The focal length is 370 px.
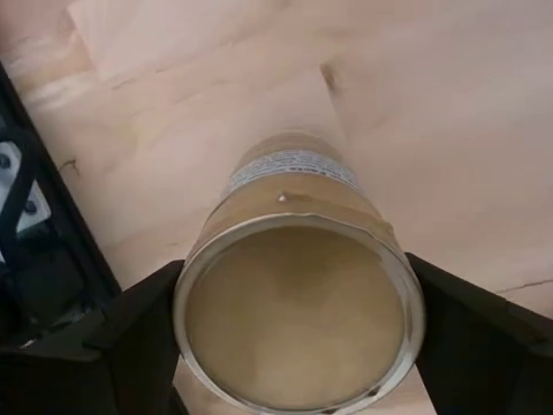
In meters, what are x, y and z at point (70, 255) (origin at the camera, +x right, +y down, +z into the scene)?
(-0.121, 0.028, 0.211)

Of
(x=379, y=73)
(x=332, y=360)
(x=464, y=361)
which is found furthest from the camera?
(x=379, y=73)

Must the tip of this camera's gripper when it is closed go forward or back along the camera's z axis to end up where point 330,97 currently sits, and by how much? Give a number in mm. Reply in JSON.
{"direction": "forward", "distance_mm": 80}

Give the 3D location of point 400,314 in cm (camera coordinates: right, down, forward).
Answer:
(2.8, 2.5, 8.8)

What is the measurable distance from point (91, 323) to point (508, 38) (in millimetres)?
196

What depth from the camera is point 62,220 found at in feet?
0.734

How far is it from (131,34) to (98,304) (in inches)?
6.44

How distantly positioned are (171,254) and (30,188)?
0.092 m

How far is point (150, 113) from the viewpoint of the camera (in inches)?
8.24

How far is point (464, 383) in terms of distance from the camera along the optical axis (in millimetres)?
70

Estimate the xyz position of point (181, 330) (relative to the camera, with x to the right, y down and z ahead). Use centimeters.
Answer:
(-2.2, 2.9, 8.6)

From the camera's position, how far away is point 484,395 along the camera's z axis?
0.214ft

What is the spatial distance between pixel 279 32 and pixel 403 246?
0.128 meters

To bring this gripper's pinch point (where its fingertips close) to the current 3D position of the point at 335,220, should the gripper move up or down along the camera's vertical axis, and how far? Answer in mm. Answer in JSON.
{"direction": "up", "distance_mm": 17}

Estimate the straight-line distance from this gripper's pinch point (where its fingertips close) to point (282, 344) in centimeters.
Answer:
2.4

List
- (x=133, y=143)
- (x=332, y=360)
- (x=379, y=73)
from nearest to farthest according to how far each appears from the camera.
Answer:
(x=332, y=360) → (x=379, y=73) → (x=133, y=143)

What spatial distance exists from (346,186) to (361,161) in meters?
0.097

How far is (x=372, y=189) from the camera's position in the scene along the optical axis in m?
0.200

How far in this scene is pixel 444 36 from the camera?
174mm

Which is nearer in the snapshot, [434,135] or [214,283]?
[214,283]

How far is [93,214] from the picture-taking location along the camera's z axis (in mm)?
237

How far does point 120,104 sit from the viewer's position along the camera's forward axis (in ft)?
0.692

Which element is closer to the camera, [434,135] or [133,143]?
[434,135]

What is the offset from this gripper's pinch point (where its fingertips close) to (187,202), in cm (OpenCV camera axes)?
(-5.6, -2.3, 11.2)

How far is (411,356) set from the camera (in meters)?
0.087

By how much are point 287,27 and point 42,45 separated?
145 mm
